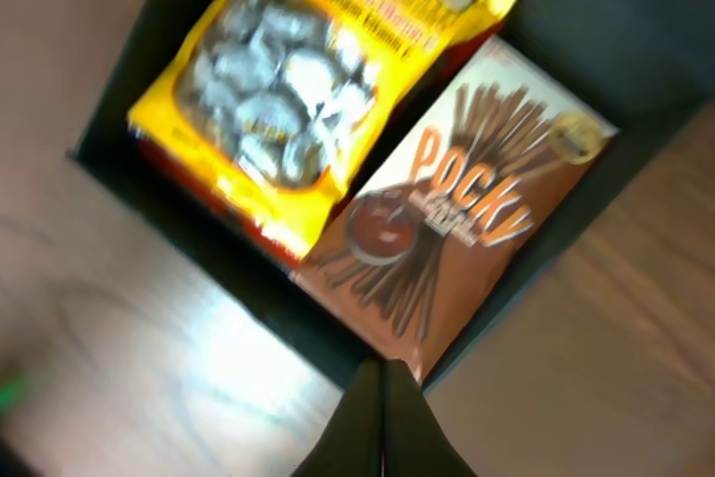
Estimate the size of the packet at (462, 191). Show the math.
Physical size: about 15.0 cm
Edges: (355, 330), (550, 79)
Size in pixels = sqrt((550 - 355)^2 + (330 - 79)^2) = 318 px
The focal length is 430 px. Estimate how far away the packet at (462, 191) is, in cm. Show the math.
Depth = focal length * physical size / size in pixels = 430 * 15.0 / 318 = 20.3 cm
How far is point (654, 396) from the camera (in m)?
0.242
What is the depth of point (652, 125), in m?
0.217
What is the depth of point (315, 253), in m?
0.212
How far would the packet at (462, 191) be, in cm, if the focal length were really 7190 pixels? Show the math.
Depth = focal length * physical size / size in pixels = 7190 * 15.0 / 318 = 339.2 cm
